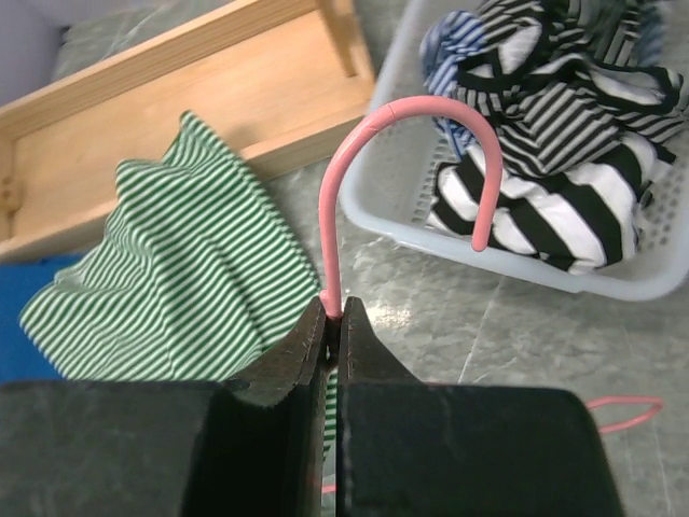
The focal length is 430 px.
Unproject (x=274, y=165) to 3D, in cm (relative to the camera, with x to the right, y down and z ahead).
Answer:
(-8.1, -10.8, 49.2)

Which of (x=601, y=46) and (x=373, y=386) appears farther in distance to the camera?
(x=601, y=46)

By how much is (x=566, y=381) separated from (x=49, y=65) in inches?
35.90

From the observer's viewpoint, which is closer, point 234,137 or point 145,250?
point 145,250

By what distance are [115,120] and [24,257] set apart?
0.23 m

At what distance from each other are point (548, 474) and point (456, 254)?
0.31 meters

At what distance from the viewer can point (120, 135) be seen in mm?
602

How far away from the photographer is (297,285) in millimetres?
462

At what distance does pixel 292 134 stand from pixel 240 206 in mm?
99

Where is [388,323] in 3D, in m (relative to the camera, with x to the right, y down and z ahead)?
(0.045, 0.067, 0.433)

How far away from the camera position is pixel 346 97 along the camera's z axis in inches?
20.27

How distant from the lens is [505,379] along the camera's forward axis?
0.39 metres

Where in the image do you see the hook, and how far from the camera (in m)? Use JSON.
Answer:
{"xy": [414, 106], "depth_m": 0.096}

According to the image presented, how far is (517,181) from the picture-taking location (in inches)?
13.24

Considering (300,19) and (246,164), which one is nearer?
(246,164)

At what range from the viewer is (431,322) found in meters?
0.42

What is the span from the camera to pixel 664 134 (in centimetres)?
27.8

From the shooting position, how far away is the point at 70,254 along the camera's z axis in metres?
0.55
